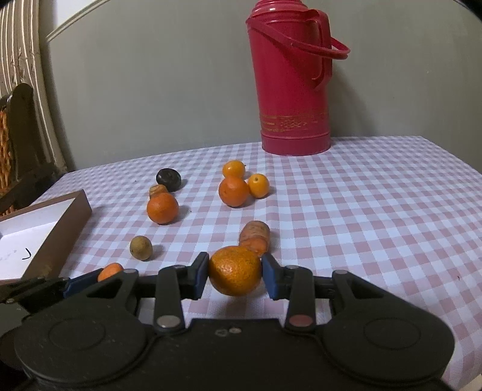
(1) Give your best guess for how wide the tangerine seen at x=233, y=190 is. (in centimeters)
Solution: It measures about 3.7 centimeters.
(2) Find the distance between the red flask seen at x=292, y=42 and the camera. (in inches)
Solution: That's 10.4 inches.
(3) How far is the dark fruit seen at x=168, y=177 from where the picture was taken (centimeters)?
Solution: Roughly 34.0 centimeters.
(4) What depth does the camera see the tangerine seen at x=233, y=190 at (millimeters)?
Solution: Depth: 265 millimeters.
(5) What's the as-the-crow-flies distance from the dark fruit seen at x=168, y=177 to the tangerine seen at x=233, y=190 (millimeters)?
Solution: 130 millimeters or so.
